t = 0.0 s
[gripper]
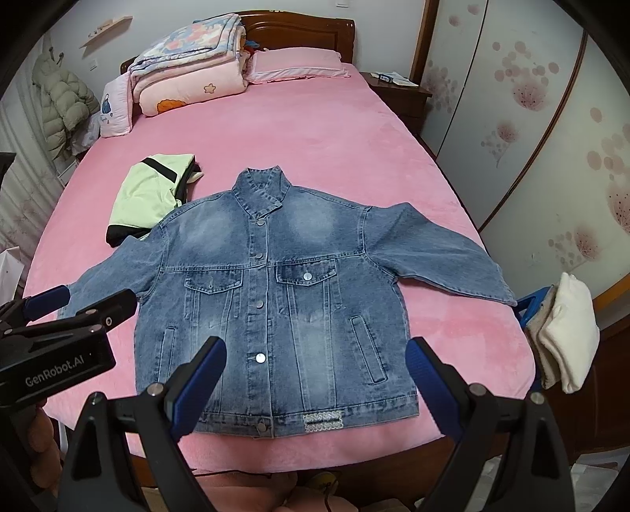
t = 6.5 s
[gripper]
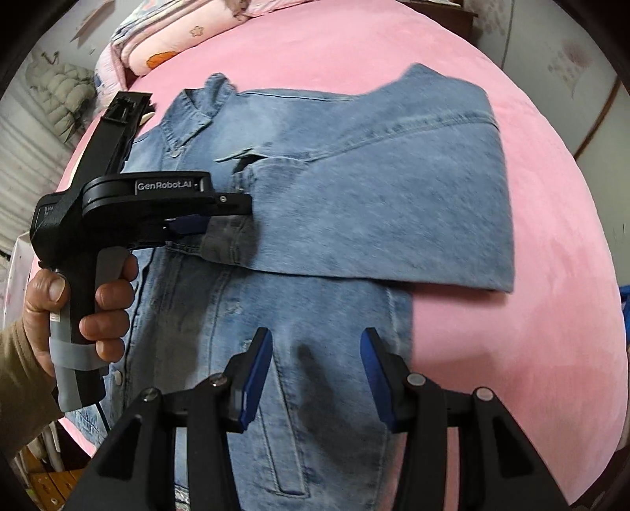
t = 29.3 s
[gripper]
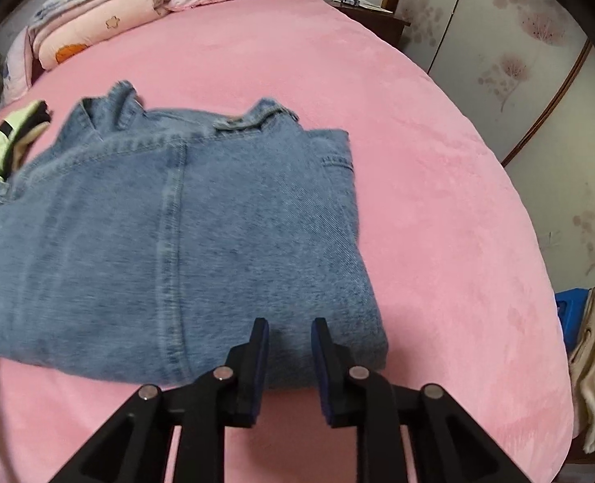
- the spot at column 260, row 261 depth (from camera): 16cm
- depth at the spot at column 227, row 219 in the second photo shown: 21cm
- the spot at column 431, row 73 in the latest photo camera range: 102cm
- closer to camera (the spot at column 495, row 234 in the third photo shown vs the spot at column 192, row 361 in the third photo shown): the spot at column 192, row 361 in the third photo shown
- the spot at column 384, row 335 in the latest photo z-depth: 13cm
